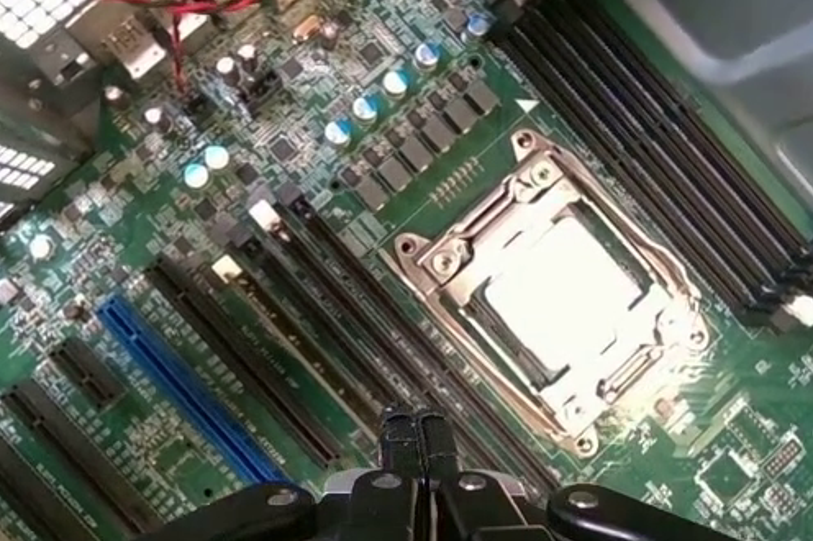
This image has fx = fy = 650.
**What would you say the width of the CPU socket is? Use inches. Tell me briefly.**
The estimated width of the CPU socket is 4 in.

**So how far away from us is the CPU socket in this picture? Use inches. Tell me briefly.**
From where the picture was taken, the CPU socket is about 9 in away.

